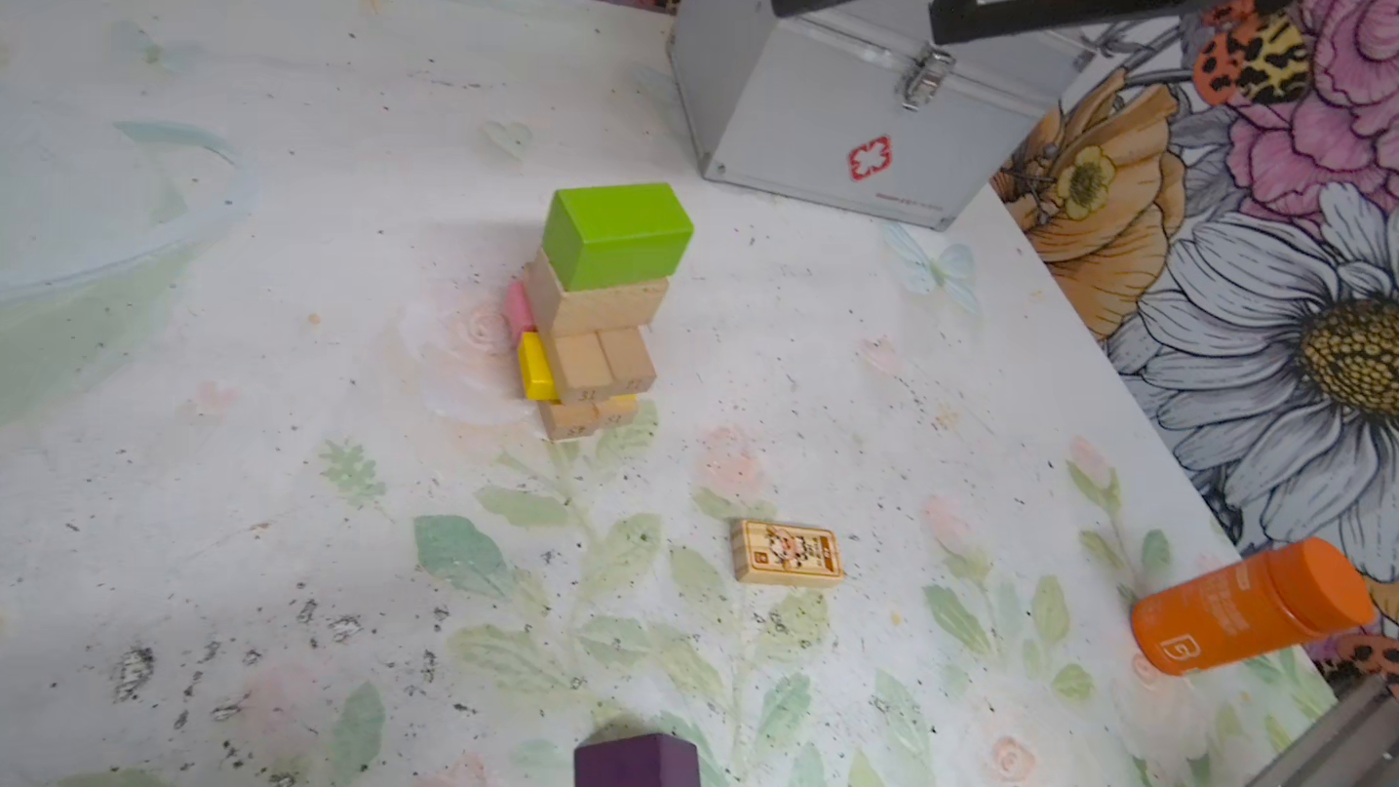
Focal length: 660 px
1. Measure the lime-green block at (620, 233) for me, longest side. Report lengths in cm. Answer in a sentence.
The maximum extent of the lime-green block at (620, 233) is roughly 6.9 centimetres.
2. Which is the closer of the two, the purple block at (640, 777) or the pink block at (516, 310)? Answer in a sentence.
Comparing the purple block at (640, 777) with the pink block at (516, 310), the nearer to the camera is the purple block.
